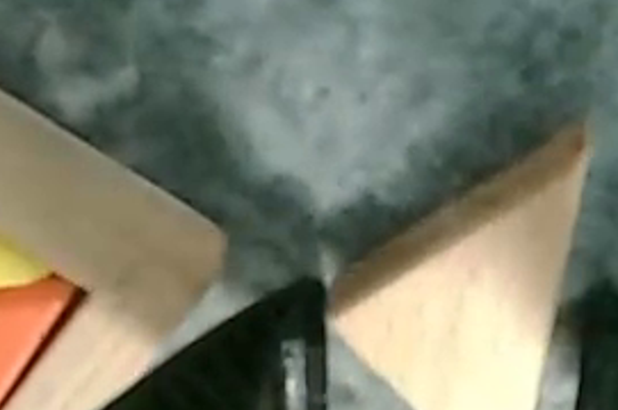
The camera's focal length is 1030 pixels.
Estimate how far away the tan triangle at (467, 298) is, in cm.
11.6
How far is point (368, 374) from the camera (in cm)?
12.6
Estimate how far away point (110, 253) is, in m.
0.11
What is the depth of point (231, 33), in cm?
10.5
